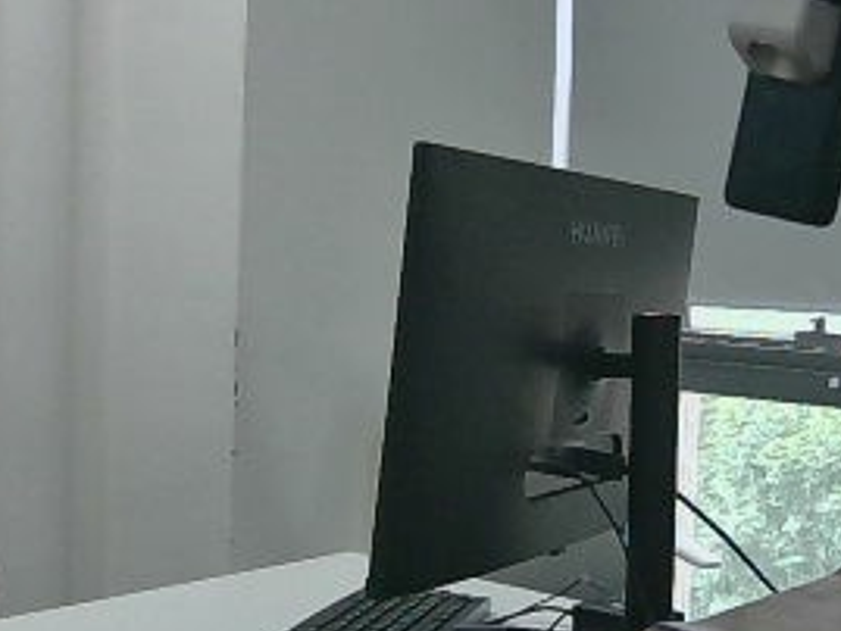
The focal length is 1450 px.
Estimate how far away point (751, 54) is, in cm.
25.1
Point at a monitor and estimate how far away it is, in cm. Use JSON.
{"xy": [545, 273], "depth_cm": 113.6}
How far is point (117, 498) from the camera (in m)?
2.480
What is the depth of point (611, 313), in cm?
126.0
